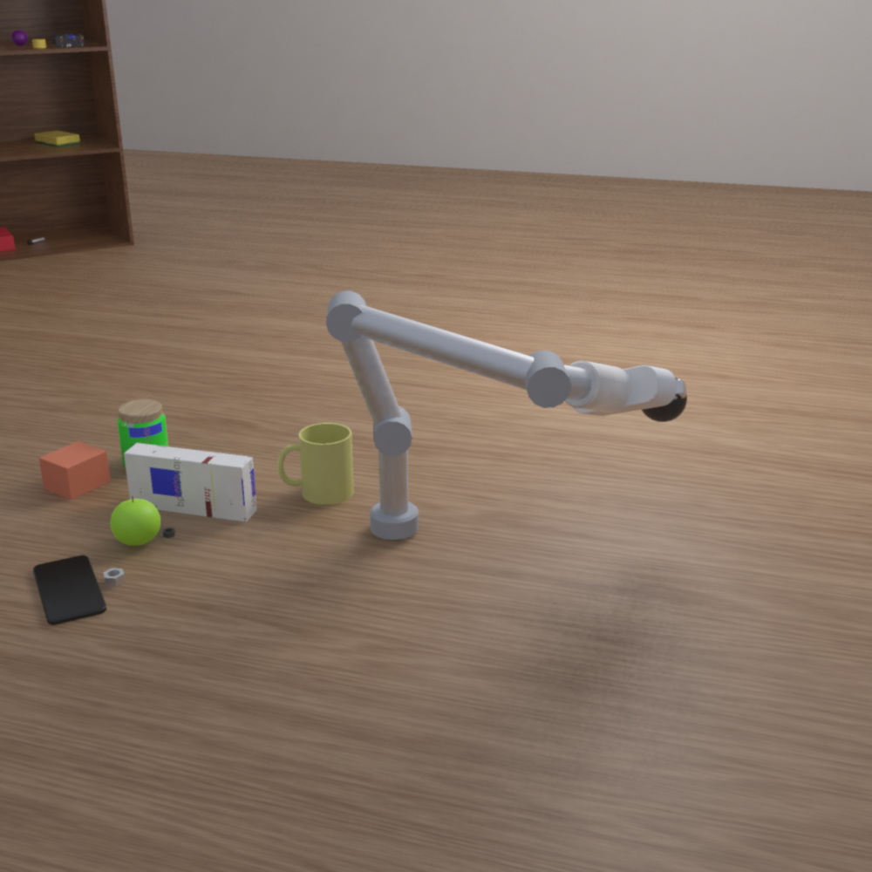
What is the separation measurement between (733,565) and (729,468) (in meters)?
0.316

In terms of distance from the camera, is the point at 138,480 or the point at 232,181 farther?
the point at 232,181

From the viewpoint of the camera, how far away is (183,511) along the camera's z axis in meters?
1.694

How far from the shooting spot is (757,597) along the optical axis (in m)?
1.478

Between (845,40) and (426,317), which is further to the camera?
(845,40)

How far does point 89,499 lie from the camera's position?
174.1 cm

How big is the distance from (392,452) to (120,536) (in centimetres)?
40.7

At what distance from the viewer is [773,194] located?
3.760 m

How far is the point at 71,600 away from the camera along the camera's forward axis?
1.462 metres

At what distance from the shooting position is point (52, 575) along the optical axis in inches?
59.82

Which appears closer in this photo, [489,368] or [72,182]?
[489,368]

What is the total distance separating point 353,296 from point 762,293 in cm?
153.3

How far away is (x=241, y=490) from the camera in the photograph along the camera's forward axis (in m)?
1.650

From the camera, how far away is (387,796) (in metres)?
1.139

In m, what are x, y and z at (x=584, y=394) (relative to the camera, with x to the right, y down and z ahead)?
(0.190, -0.053, 1.414)

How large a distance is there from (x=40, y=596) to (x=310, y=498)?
43.2 centimetres

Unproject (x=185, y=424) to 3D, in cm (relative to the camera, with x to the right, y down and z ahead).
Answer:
(-45.4, -2.1, 200.7)

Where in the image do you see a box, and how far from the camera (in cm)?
(192, 481), 166.8 cm
